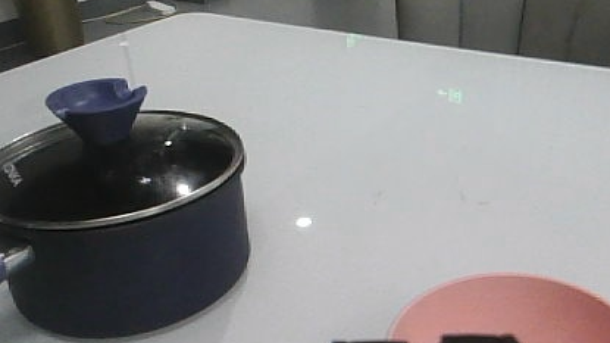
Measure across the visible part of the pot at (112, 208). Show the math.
Physical size ≈ 17.8 cm
Edges: (61, 334), (152, 112)
Size in pixels = √((152 - 61)² + (334 - 112)²) = 240 px
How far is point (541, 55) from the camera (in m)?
1.435
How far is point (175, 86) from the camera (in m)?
0.884
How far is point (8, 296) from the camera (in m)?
0.511
